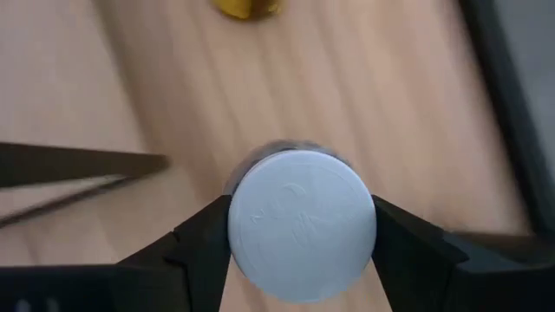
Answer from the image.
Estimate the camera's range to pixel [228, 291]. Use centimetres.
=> 21.8 cm
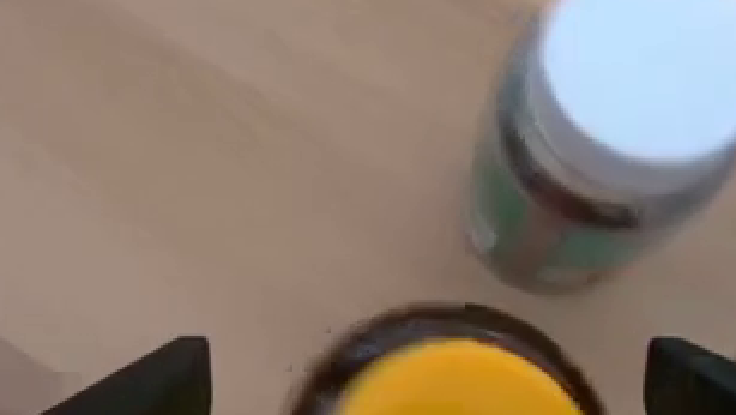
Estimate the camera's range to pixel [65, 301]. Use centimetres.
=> 27.5 cm
